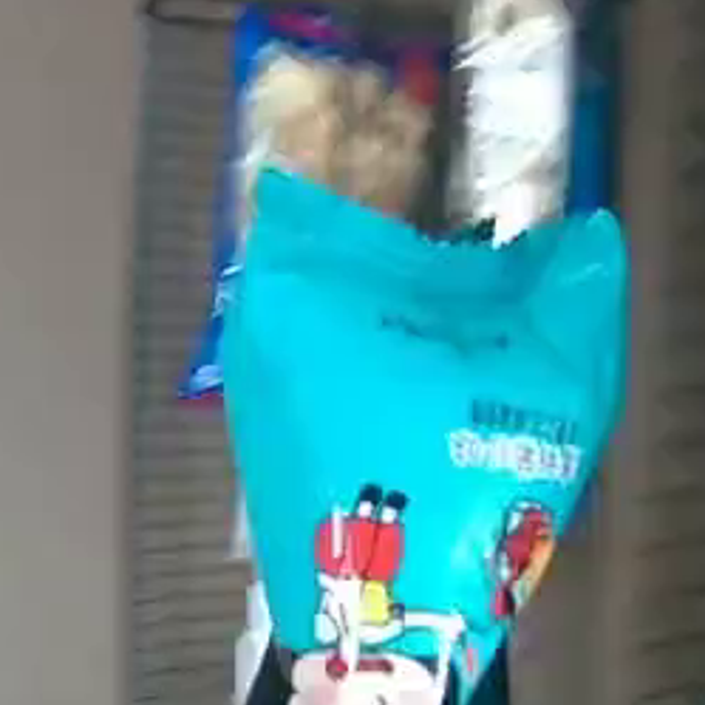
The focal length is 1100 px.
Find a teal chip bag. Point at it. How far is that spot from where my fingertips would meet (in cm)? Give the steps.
Where the fingertips would meet: at (393, 675), depth ≈ 15.6 cm
Teal chip bag: at (423, 392), depth ≈ 13.2 cm
Forward = object depth - fingertip depth = 13.2 - 15.6 = -2.4 cm
Right of the fingertips ≈ 0.5 cm
Down from the fingertips ≈ -4.2 cm
Total distance = √(forward² + right² + down²) = √((-2.4)² + 0.5² + (-4.2)²) = 4.9 cm
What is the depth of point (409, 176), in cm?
57.2
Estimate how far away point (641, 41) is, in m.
0.664
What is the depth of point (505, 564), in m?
0.126
